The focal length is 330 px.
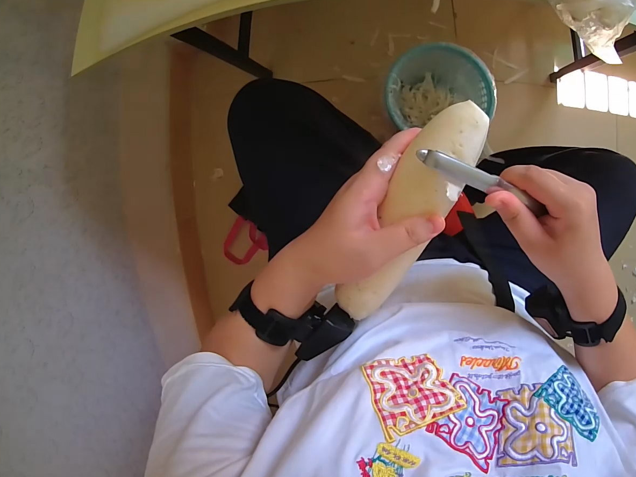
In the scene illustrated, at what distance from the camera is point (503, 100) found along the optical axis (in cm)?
84.0

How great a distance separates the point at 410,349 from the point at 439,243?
0.194 m

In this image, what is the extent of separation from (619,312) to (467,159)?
21.6cm

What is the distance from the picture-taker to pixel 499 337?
10.50 inches

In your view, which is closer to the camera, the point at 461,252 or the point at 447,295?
the point at 447,295

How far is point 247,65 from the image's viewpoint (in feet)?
2.719

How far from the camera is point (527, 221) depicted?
0.205 meters

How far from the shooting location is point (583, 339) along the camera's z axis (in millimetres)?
229

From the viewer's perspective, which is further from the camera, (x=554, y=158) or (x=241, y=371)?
(x=554, y=158)

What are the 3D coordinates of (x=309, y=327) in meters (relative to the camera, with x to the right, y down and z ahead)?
(-0.009, 0.085, 0.309)

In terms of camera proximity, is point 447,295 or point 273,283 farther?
point 447,295

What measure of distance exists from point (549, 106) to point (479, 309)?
91.1 cm

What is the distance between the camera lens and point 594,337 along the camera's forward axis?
218 millimetres

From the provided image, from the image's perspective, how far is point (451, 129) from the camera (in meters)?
0.200

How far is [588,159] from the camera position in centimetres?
43.9

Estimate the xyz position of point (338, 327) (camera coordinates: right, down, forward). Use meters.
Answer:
(0.018, 0.084, 0.304)

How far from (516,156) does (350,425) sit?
2.342 ft

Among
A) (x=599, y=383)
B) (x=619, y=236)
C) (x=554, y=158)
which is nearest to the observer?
(x=599, y=383)

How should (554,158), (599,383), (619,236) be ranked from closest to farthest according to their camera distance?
(599,383) < (619,236) < (554,158)

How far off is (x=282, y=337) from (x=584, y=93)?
1164 mm

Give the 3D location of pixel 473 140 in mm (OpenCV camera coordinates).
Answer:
(105, -68, 201)

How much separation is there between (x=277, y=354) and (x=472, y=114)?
28.0 centimetres

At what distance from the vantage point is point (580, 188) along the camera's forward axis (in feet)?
0.610
